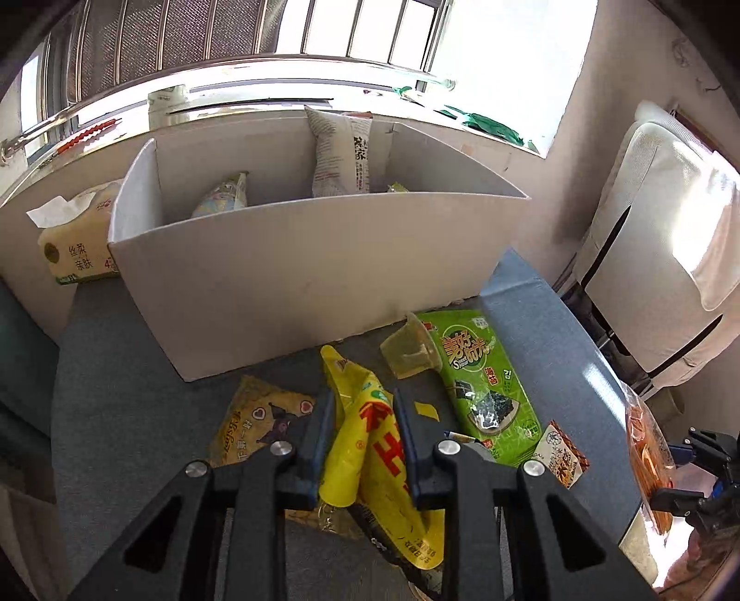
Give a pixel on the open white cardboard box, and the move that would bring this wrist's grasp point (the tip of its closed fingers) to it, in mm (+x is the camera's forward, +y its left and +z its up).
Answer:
(301, 259), offset (7, 31, 65)

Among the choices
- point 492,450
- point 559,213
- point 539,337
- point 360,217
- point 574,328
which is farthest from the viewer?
point 559,213

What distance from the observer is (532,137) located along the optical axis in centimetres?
51.1

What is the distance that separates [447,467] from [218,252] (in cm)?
12.0

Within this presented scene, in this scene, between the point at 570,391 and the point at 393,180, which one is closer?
the point at 570,391

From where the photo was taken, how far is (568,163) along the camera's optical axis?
0.536 meters

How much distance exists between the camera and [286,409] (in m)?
0.158

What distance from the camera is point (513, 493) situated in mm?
62

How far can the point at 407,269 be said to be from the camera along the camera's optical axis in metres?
0.186

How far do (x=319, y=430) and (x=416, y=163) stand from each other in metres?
0.306

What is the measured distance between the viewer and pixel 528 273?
0.335 meters

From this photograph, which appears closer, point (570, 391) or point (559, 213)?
point (570, 391)

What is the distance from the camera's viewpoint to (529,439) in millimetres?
172

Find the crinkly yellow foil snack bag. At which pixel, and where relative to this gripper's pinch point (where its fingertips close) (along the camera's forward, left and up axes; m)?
[370,439], offset (-0.025, -0.003, -0.013)

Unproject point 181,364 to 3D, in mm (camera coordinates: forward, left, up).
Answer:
(152, 116, -28)

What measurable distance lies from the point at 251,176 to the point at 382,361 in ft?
0.768

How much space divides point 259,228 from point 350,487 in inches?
4.27

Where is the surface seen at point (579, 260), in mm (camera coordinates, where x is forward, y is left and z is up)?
(688, -672, 188)

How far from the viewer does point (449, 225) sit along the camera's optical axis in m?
0.169
